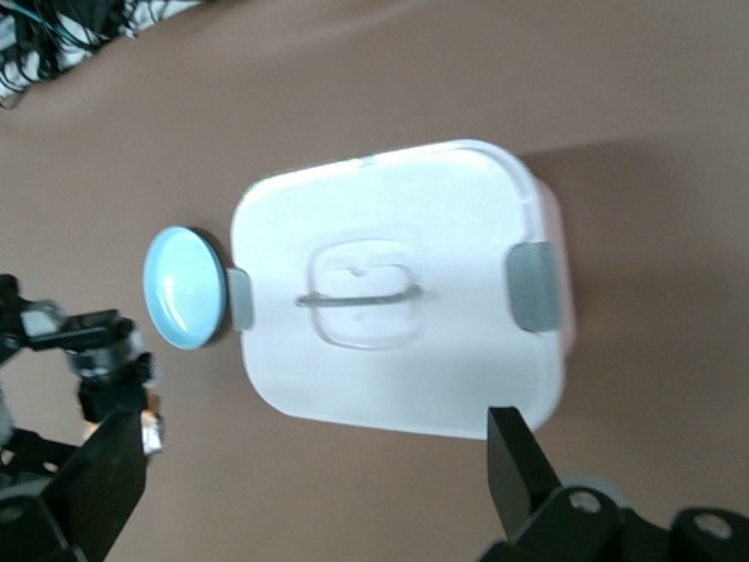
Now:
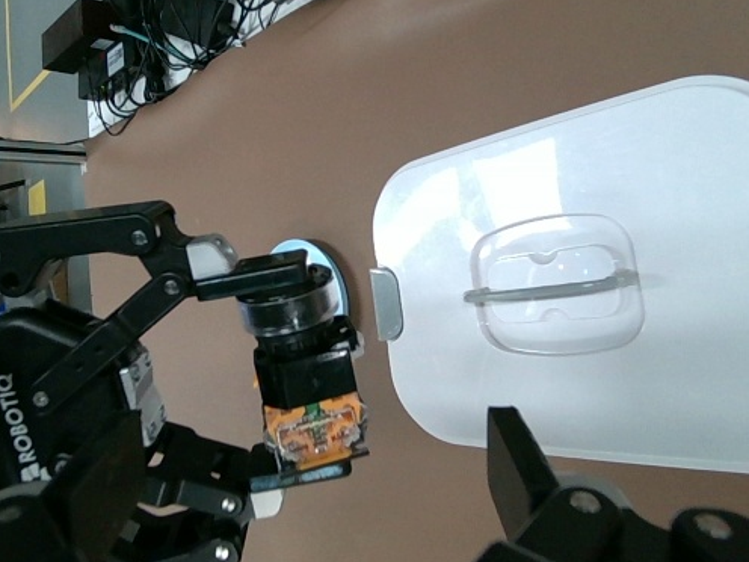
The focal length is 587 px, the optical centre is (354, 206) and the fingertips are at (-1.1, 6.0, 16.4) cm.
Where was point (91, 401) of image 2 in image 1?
out of view
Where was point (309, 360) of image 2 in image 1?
[114, 390]
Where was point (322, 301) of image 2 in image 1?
[126, 348]
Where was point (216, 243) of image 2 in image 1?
[48, 310]
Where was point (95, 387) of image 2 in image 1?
out of view
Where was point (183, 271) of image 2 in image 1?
[19, 331]
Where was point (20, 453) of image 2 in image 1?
out of view
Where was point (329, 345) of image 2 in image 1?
[132, 379]
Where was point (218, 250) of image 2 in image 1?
[48, 315]
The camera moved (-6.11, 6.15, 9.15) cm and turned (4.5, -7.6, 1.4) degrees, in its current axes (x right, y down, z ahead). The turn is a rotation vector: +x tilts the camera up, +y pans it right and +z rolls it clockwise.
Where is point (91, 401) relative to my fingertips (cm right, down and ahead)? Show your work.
Same point in image 1: out of view, so can't triangulate
Depth ≈ 19.4 cm
Right of the camera = (x − centre x) × depth / focal length = (91 − 354) × 19.4 / 587 = -8.7 cm
Down from the camera = (y − centre y) × depth / focal length = (401 − 206) × 19.4 / 587 = 6.4 cm
Offset = (right, down, depth) − fingertips = (-8.7, 6.4, 19.4) − (-1.1, 6.0, 16.4) = (-7.6, 0.4, 3.0) cm
Is that point where the fingertips would close? no
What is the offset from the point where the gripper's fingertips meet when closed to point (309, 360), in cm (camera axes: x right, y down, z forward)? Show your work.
Same point in image 1: (114, 390)
Lens distortion: small
With the camera's turn undone = (114, 390) rotated by (-4.5, 7.6, -1.4) degrees = (200, 438)
Shift in x = 200 − 309 = -109 px
Pixels from centre = 200 − 354 = -154 px
Depth = (focal length × move right − pixels from centre × move ahead) / shift = (587 × (-6.11) − (-154) × 9.15) / (-109) = (-3586.57 − (-1409.1)) / (-109) = -2177.47 / (-109) = 20.0 cm
Right of the camera = (x − centre x) × depth / focal length = (309 − 354) × 20.0 / 587 = -1.5 cm
Down from the camera = (y − centre y) × depth / focal length = (360 − 206) × 20.0 / 587 = 5.2 cm
Offset = (right, down, depth) − fingertips = (-1.5, 5.2, 20.0) − (-1.1, 6.0, 16.4) = (-0.4, -0.8, 3.6) cm
Is that point where the fingertips would close? no
